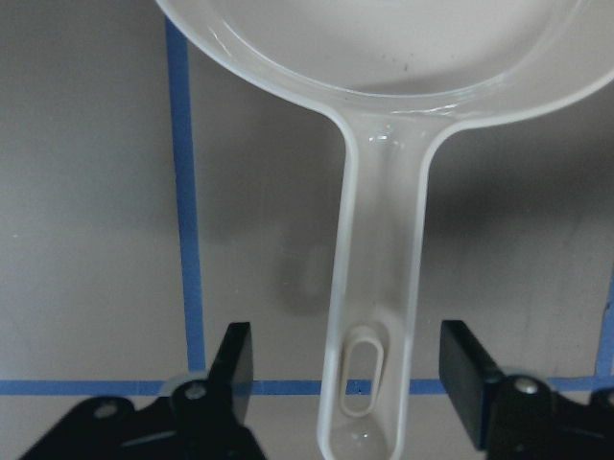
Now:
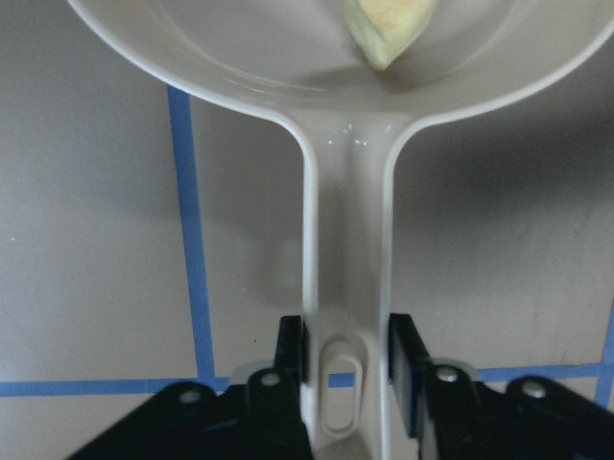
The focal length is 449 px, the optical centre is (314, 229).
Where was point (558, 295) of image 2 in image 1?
[549, 306]
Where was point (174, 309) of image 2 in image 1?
[168, 309]
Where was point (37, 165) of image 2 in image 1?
[43, 164]
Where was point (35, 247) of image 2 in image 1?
[36, 245]
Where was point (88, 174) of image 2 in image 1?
[91, 175]
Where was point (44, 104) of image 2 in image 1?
[53, 107]
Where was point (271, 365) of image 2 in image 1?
on the gripper
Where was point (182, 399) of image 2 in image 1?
on the gripper
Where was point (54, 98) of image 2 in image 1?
[62, 101]
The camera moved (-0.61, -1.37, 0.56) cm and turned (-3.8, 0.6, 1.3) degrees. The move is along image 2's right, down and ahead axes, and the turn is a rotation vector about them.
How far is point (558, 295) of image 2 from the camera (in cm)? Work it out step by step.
Same point in image 1: (549, 306)
Lens distortion: small
Without the rotation = (549, 306) rotated by (3.8, -0.6, -1.3) degrees = (542, 270)
Disparity in y = 270 - 295 = -25 px
Pixels from centre = 270 - 229 = 41 px
Depth = (focal length · move down - pixels from centre · move ahead) / disparity = (449 · (-1.37) - 41 · 0.56) / (-25) = (-615.13 - 22.96) / (-25) = -638.09 / (-25) = 25.5 cm
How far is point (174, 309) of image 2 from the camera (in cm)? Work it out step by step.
Same point in image 1: (168, 309)
Lens distortion: small
Without the rotation = (168, 309) rotated by (3.8, -0.6, -1.3) degrees = (166, 282)
Disparity in y = 282 - 309 = -27 px
Pixels from centre = 282 - 229 = 53 px
Depth = (focal length · move down - pixels from centre · move ahead) / disparity = (449 · (-1.37) - 53 · 0.56) / (-27) = (-615.13 - 29.68) / (-27) = -644.81 / (-27) = 23.9 cm
